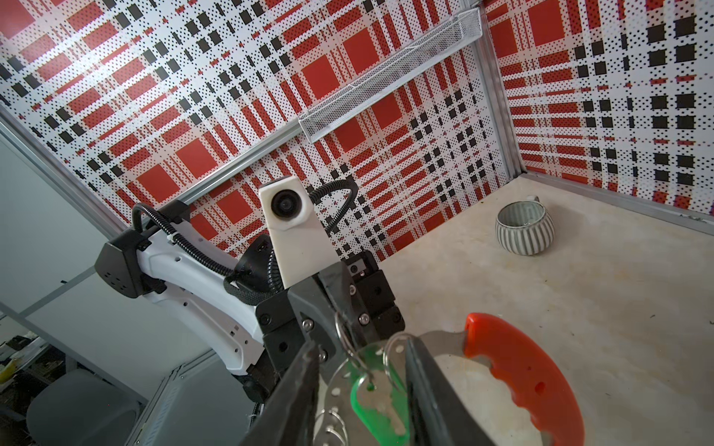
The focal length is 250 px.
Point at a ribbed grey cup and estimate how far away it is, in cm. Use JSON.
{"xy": [517, 219], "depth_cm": 53.9}
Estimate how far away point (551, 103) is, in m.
0.58
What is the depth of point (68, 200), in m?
0.58
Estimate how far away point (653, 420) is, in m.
0.27
